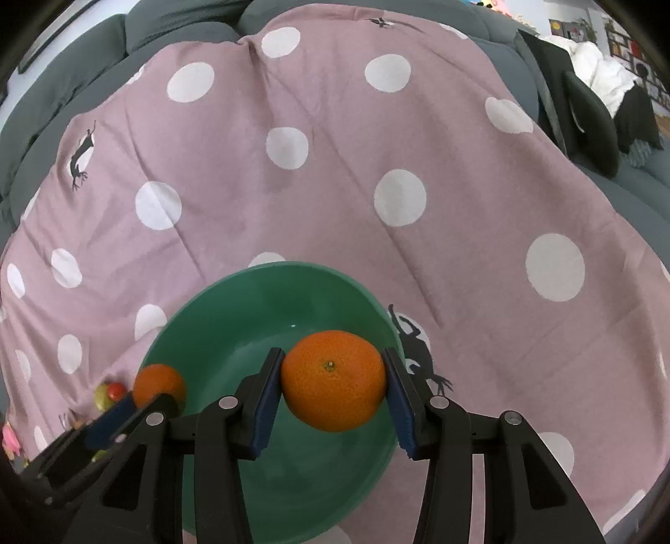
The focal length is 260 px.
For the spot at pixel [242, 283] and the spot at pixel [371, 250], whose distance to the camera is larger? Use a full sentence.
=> Between the spot at pixel [242, 283] and the spot at pixel [371, 250], the more distant from the lens is the spot at pixel [371, 250].
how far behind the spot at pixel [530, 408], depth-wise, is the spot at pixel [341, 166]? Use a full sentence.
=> Relative to the camera, the spot at pixel [341, 166] is deeper than the spot at pixel [530, 408] by 15.6 cm.
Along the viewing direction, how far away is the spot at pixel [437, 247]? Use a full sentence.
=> In camera coordinates, the spot at pixel [437, 247] has a depth of 25.7 cm.
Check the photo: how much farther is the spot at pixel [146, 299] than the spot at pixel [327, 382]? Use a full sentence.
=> The offset in depth of the spot at pixel [146, 299] relative to the spot at pixel [327, 382] is 22.8 cm.
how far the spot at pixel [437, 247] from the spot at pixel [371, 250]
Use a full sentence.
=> The real-world distance between the spot at pixel [437, 247] and the spot at pixel [371, 250] is approximately 7.8 cm.
